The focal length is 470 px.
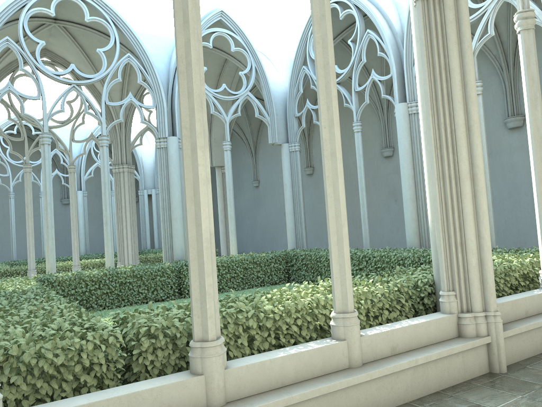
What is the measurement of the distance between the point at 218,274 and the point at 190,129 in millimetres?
8596

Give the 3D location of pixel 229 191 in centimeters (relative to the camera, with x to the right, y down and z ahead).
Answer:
(-115, -34, 1300)

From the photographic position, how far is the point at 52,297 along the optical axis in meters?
6.02

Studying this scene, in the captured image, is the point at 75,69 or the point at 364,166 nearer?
the point at 75,69

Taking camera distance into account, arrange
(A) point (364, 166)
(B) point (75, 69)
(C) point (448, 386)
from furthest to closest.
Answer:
(A) point (364, 166) → (B) point (75, 69) → (C) point (448, 386)

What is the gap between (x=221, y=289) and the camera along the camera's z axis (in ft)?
38.2

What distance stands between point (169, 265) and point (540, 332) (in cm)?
780

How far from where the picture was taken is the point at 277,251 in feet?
41.0

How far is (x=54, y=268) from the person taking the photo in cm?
1054

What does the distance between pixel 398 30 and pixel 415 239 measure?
15.8 ft

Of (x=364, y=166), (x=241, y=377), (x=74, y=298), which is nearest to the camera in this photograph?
(x=241, y=377)

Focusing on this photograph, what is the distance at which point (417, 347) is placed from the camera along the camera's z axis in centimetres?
434

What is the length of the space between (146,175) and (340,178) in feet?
73.9

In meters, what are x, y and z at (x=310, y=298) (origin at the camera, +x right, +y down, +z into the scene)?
(0.37, 0.89, 4.40)

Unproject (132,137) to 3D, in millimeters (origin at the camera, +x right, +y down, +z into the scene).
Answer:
(-7687, -3646, 25970)

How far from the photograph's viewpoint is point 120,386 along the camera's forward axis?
3095 mm

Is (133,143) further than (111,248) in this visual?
Yes

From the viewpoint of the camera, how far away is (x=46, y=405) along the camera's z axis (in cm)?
284

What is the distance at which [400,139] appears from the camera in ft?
33.3

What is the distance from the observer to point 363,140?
57.5 ft

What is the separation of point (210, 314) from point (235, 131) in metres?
21.7

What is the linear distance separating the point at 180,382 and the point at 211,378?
220 millimetres
